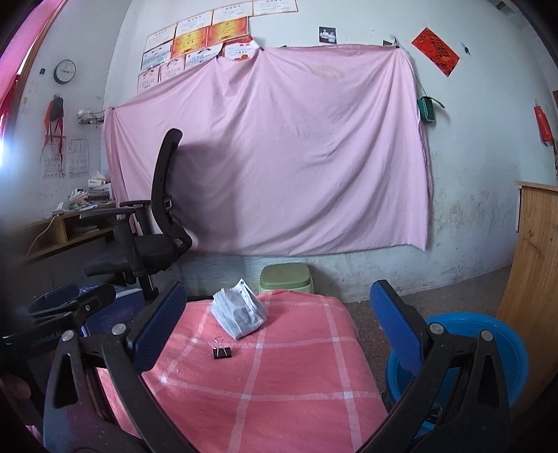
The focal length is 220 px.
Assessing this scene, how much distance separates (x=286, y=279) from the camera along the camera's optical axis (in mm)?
896

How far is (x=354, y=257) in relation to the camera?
106.4 centimetres

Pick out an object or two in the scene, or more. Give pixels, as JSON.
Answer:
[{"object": "blue basin", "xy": [516, 362]}]

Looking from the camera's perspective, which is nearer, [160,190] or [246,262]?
[160,190]

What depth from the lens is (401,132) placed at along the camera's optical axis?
86.1cm

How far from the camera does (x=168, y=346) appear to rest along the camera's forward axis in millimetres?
242

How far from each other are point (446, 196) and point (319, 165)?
0.777 m

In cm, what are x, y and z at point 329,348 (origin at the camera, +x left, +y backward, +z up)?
(-6.8, -23.0, -16.1)

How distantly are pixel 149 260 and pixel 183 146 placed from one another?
2.074 ft

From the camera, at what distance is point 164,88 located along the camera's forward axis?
953mm

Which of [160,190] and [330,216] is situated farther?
[330,216]

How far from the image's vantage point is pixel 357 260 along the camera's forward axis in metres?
1.065

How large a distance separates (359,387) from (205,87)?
4.193 ft

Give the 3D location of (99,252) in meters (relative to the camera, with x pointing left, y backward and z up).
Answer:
(0.810, -0.729, -0.144)

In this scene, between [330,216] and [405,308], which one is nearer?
[405,308]

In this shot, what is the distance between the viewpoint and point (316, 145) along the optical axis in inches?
37.67

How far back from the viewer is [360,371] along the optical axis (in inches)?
7.30

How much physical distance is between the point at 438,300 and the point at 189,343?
4.200ft
